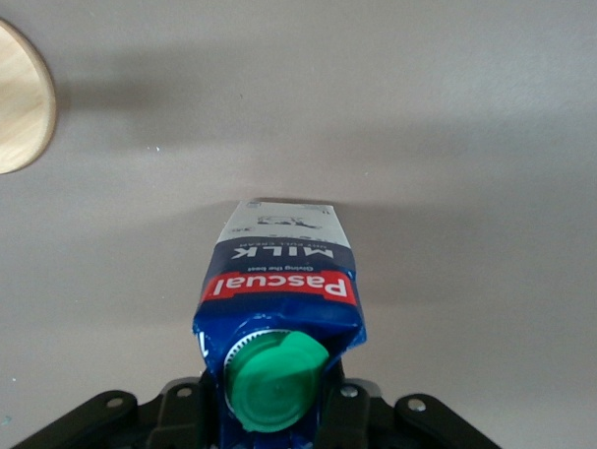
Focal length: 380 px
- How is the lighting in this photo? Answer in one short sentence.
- The lighting is soft and rather dim, with faint, blurry shadows on the grey surface.
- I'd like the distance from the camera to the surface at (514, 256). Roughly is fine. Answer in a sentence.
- The camera sees the surface at (514, 256) at a depth of 34 centimeters.
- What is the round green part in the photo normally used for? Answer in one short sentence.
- It is a screw cap used to close the container and open it for pouring.
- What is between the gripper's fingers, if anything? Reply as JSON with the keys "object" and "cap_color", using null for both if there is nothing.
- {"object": "carton", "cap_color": "green"}
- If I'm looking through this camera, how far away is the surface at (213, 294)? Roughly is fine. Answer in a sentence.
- The camera sees the surface at (213, 294) at a depth of 13 centimeters.
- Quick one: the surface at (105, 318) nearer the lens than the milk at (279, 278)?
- no
